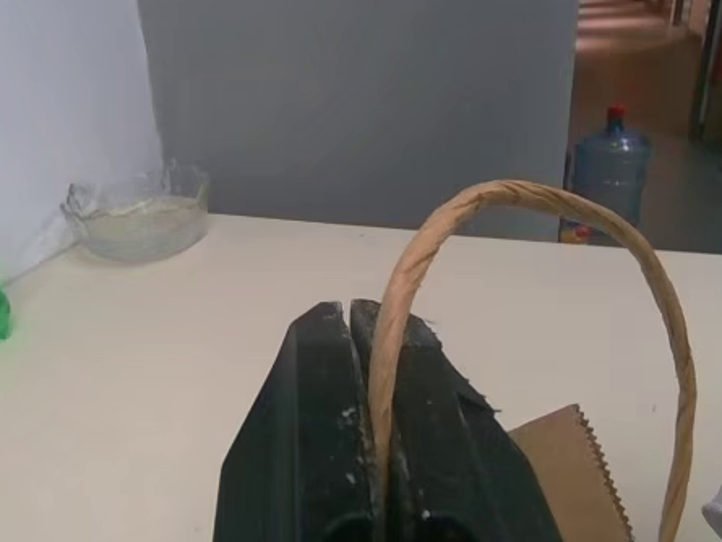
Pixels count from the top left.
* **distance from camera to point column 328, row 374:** 7.1 cm
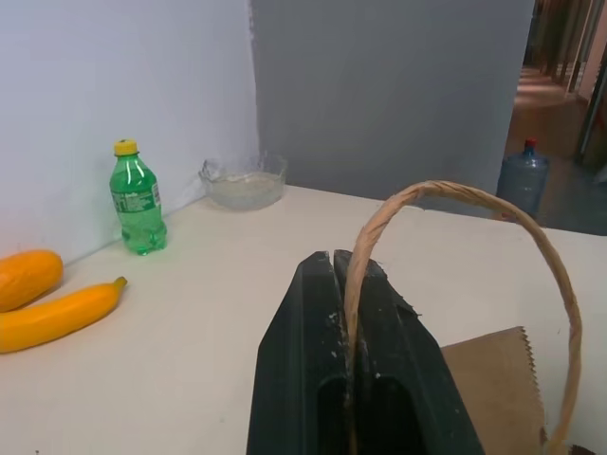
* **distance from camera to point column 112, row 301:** 41.8 cm
